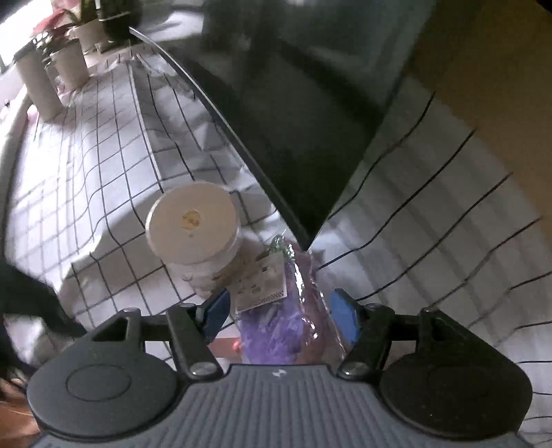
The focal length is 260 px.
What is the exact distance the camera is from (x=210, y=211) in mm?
196

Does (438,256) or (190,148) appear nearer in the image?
(438,256)

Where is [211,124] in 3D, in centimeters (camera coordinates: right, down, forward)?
(-10.5, -16.5, 34.9)

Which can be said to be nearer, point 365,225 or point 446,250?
point 446,250

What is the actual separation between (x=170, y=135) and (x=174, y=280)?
0.671 ft

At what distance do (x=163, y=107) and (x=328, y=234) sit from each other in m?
0.324

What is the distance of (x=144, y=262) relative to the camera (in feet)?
0.818

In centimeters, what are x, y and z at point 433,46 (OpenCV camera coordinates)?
(12.2, -15.2, 13.7)

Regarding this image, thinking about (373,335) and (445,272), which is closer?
(373,335)

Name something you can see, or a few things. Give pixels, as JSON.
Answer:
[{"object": "clear wrapper", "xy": [276, 327]}]

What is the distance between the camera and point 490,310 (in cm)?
16.1

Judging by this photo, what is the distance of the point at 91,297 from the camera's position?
220 millimetres

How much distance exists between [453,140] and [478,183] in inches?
1.53

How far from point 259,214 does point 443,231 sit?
0.585ft

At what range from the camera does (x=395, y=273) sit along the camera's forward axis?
223 millimetres

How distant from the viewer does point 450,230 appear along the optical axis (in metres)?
0.180

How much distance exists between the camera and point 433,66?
0.148m

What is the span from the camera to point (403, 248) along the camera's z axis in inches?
8.50
